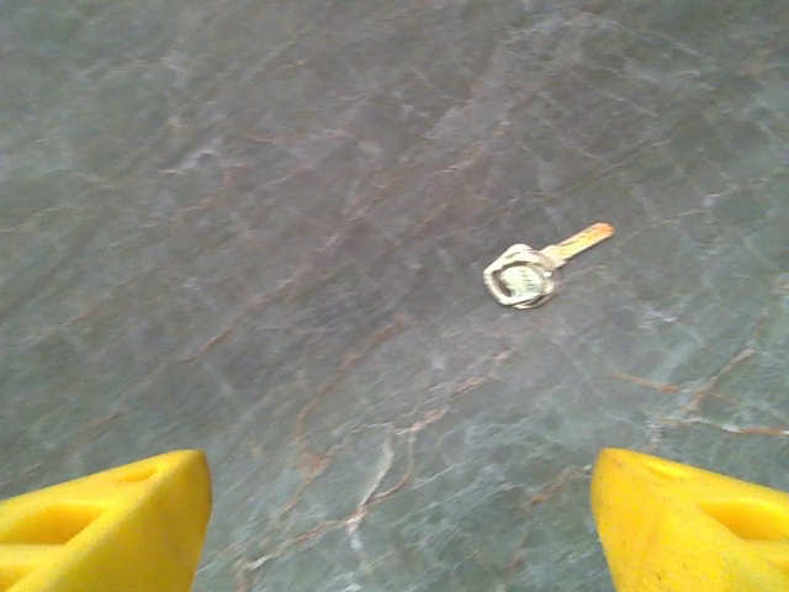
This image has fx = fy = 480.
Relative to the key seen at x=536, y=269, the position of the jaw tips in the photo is lower.
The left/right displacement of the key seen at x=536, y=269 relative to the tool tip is 5.4cm to the right.
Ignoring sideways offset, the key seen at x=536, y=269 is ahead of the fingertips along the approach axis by 10.7cm.
